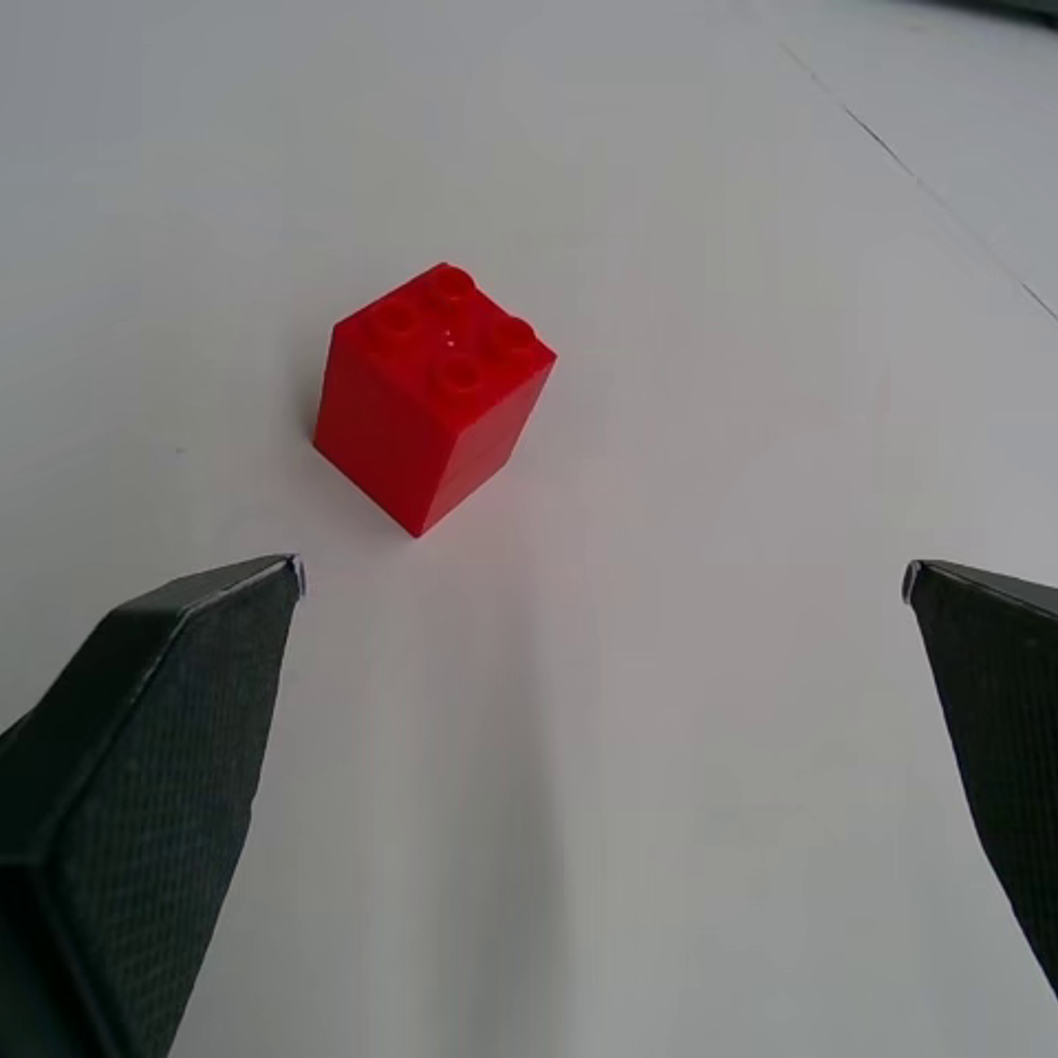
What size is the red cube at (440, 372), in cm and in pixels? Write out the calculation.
Actual span ≈ 4.5 cm
Endpoints: (346, 475), (498, 310)
Span in pixels = √((498 − 346)² + (475 − 310)²) = 224 px
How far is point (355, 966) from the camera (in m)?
0.128
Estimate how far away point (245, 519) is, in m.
0.165
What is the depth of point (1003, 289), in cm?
31.9
